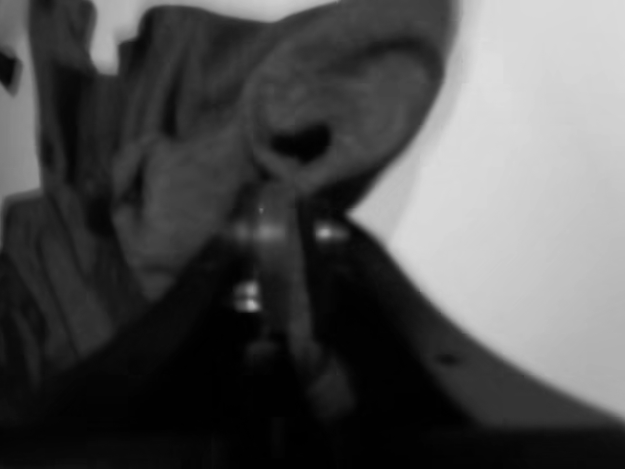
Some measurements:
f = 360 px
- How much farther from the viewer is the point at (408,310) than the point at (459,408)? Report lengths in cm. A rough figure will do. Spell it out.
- Two centimetres.
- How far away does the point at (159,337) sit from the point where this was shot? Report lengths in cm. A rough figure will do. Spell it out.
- Six centimetres.
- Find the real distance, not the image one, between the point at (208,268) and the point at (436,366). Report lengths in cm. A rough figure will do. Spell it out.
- Five centimetres.
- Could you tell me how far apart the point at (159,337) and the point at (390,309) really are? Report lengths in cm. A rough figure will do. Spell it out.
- Four centimetres.
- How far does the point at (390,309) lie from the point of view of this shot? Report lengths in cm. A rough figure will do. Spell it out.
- Seven centimetres.
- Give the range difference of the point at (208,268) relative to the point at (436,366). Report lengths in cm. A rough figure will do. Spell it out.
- Three centimetres.
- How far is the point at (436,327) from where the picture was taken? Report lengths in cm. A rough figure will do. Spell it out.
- Seven centimetres.
